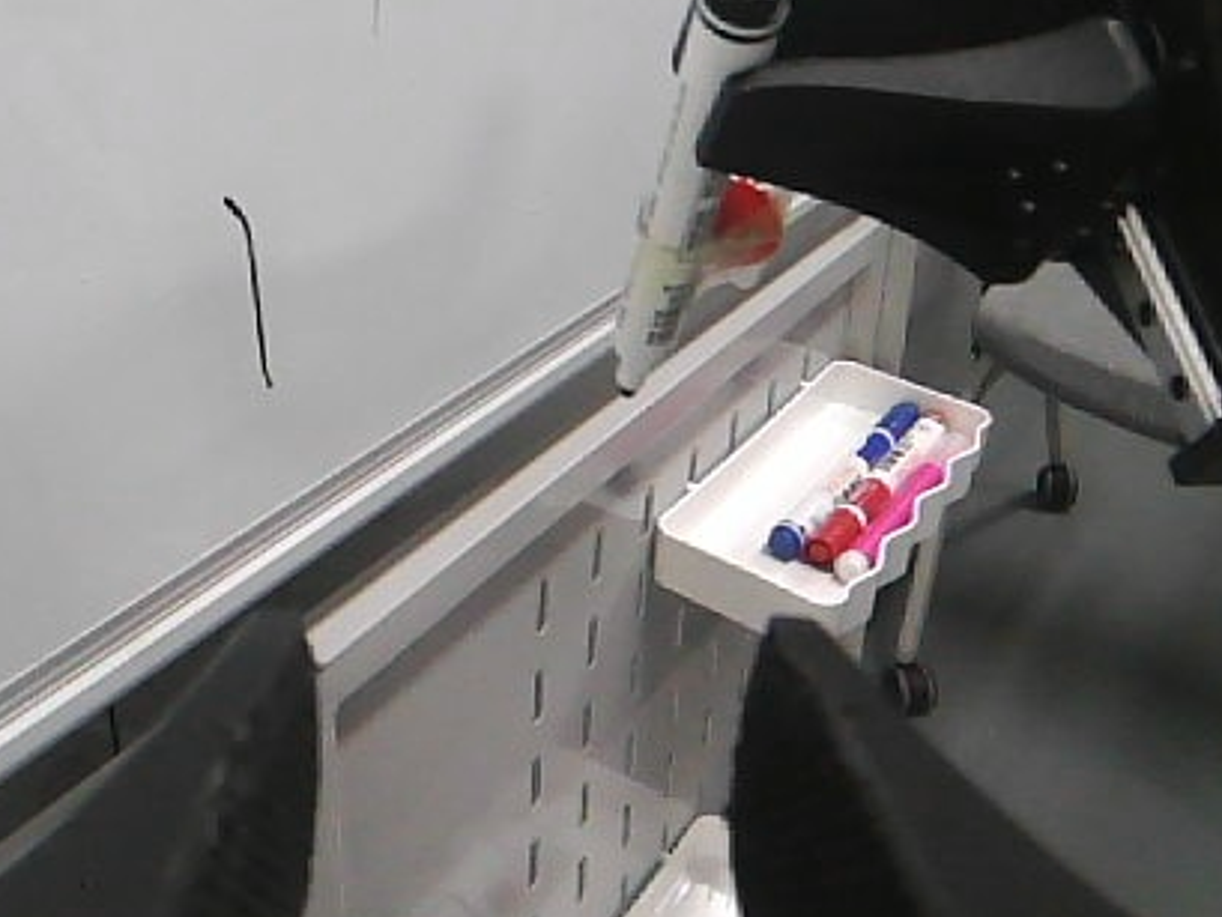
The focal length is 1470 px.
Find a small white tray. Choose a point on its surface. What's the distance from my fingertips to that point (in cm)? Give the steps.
Where the fingertips would meet: at (531, 717), depth ~ 11.6 cm
Small white tray: at (709, 545), depth ~ 62.7 cm
Forward = object depth - fingertip depth = 62.7 - 11.6 = 51.1 cm
Right of the fingertips ~ 7.4 cm
Down from the fingertips ~ 7.2 cm
Total distance = sqrt(forward**2 + right**2 + down**2) = sqrt(51.1**2 + 7.4**2 + 7.2**2) = 52.1 cm
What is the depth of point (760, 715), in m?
0.107
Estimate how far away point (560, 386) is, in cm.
51.4
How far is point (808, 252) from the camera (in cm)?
71.0
